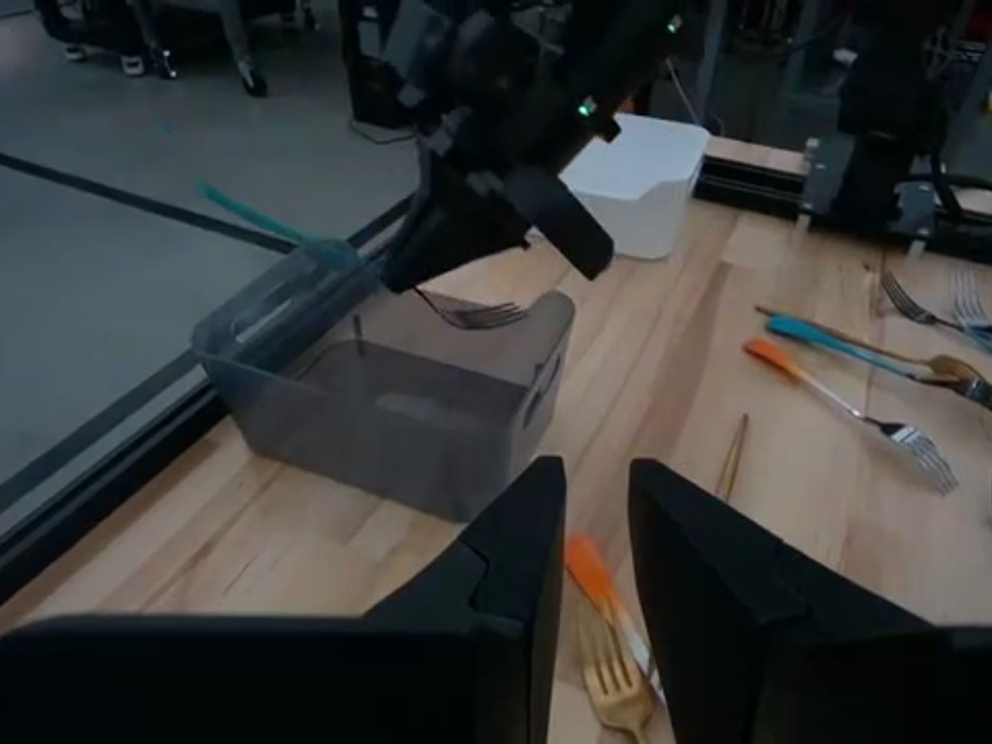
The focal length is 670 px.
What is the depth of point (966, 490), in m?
0.414
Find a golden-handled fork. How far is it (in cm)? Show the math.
Pixel: (614, 683)
Edges: (585, 685), (633, 662)
Span in pixels = sqrt((633 - 585)^2 + (685 - 662)^2) = 53 px
Physical span: about 2.6 cm
Depth = focal length * physical span / span in pixels = 670 * 2.6 / 53 = 32.9 cm
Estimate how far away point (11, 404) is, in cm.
159.9
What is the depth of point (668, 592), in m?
0.083
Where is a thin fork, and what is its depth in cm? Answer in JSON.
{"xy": [968, 311], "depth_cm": 56.5}
